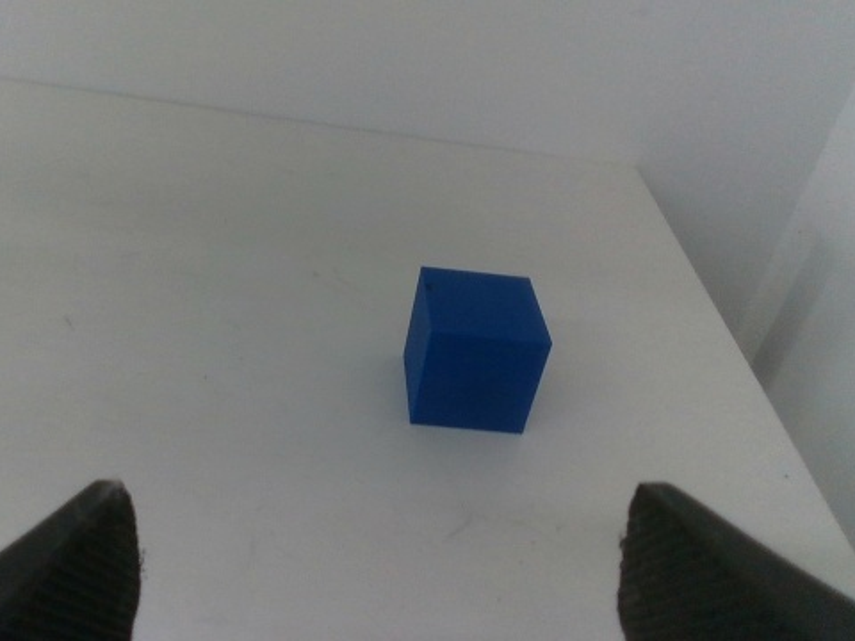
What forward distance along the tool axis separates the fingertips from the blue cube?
20.7 cm
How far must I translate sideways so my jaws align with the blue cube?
4.8 cm to the right
